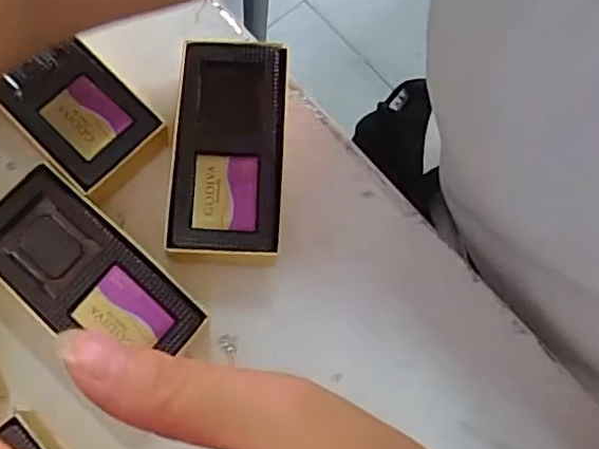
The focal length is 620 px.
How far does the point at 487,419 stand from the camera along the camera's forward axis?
331mm

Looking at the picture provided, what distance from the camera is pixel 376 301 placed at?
0.337 m

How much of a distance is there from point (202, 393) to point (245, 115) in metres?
0.203

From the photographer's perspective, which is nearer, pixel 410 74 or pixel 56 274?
pixel 56 274

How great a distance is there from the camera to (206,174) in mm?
304

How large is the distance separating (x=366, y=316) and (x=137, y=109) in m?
0.160

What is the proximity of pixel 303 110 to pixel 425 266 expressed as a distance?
0.355 ft

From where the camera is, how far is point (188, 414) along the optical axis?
5.29 inches

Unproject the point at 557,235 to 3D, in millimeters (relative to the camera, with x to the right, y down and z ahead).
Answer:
(111, 4, 290)

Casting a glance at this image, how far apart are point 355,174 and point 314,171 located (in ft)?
0.075

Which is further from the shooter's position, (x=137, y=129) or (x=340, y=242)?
(x=340, y=242)

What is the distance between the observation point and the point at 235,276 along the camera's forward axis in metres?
0.325

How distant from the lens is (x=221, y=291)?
32.2 cm

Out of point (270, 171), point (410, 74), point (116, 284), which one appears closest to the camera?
point (116, 284)

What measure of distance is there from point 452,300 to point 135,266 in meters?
0.168

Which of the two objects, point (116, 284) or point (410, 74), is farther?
point (410, 74)

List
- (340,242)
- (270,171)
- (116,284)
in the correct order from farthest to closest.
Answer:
(340,242) > (270,171) > (116,284)

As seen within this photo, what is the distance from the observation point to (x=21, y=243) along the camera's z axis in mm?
286

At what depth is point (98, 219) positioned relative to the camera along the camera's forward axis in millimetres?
290

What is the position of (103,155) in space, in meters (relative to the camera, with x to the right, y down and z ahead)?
(-0.098, -0.034, 0.297)

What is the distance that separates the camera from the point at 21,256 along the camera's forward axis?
0.285 meters

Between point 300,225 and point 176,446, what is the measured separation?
5.07 inches

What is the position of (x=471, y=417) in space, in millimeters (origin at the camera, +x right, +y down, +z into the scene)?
(84, 96, 330)
